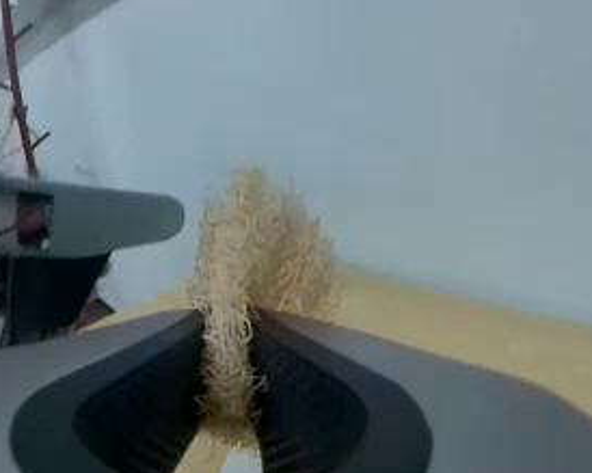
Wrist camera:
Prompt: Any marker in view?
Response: No

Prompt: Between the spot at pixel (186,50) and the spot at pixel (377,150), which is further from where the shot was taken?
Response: spot at pixel (186,50)

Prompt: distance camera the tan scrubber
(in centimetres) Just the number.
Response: 11.7

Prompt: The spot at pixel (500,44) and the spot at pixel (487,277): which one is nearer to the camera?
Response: spot at pixel (500,44)

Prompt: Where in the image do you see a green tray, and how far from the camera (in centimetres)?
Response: Not found

